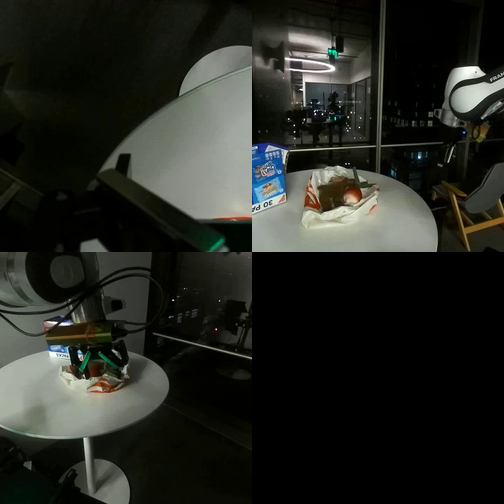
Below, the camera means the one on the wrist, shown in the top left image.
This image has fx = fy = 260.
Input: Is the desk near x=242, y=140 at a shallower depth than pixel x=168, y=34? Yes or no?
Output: yes
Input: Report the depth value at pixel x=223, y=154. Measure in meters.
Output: 0.384 m
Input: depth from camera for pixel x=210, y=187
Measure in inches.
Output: 16.4 in
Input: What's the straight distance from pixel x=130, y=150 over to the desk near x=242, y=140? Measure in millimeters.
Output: 174 mm
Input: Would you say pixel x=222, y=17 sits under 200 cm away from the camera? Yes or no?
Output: yes
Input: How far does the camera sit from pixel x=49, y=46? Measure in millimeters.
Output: 1298 mm
